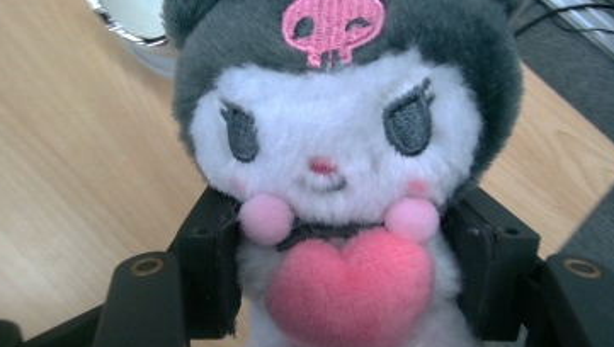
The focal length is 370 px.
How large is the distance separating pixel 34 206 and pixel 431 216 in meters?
0.36

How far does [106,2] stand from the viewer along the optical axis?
0.28 m

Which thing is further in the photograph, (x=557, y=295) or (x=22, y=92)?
(x=22, y=92)

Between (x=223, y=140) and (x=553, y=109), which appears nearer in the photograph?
(x=223, y=140)

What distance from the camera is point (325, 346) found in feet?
0.22

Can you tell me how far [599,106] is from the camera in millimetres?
1054

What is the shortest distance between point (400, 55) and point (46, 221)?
1.172 ft

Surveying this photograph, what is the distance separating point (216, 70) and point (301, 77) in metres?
0.02

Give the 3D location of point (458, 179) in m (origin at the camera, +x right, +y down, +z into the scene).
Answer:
(0.030, 0.001, 0.072)

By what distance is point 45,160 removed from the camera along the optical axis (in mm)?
326

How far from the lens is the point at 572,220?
338mm

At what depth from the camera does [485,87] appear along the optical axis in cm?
6.6

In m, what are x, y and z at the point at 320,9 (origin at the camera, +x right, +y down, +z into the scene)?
(0.002, -0.029, 0.065)

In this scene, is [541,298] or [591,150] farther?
[591,150]

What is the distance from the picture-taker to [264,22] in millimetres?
67

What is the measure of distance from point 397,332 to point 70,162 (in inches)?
13.69

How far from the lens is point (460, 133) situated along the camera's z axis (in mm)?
69

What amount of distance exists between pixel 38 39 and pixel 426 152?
15.87 inches

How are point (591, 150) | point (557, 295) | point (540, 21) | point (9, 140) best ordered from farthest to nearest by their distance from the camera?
1. point (540, 21)
2. point (591, 150)
3. point (9, 140)
4. point (557, 295)

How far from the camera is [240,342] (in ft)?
1.02

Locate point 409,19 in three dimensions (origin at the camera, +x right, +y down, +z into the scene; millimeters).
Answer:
(18, -26, 63)

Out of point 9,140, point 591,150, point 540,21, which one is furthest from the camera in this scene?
point 540,21
